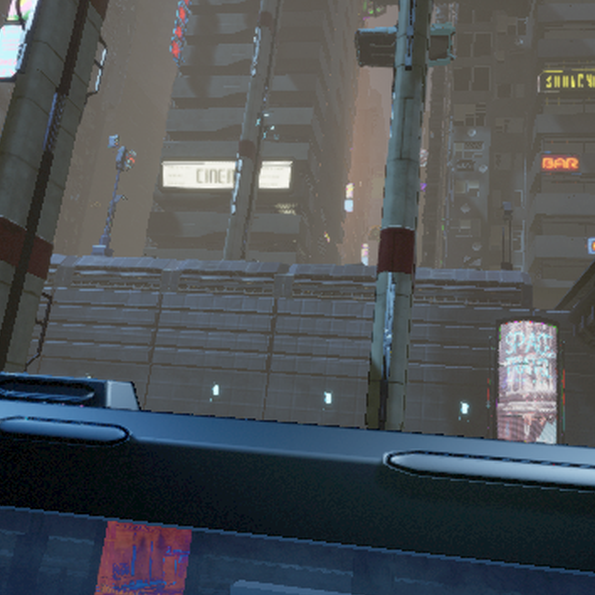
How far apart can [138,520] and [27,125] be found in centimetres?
1715

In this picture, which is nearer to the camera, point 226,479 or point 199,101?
point 226,479

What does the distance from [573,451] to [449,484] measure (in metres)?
0.33

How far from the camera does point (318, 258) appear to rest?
4697 centimetres

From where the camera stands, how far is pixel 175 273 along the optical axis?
2874 cm

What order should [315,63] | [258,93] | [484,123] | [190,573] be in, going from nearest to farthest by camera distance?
[190,573]
[258,93]
[484,123]
[315,63]

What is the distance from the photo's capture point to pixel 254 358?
1020 inches

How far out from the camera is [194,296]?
90.6 feet

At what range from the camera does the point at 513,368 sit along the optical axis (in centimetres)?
2302

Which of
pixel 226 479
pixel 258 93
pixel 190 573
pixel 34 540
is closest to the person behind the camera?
pixel 226 479

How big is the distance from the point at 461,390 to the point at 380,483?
77.1ft

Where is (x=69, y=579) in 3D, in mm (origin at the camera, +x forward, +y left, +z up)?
(18755, 7607, -9601)

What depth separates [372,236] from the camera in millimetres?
68537

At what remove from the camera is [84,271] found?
30.1m

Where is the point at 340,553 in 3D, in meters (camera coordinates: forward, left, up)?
(22.63, -1.91, -11.14)

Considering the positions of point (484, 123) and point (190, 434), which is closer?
point (190, 434)

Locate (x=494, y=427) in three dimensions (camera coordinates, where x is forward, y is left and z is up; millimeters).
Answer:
(21913, -8490, -5612)

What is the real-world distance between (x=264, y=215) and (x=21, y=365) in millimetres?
27065

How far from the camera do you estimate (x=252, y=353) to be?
2608 centimetres

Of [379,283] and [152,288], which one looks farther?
[152,288]

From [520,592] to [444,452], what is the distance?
2394cm

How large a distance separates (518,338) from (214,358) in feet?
46.9

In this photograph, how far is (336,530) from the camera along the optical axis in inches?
48.0
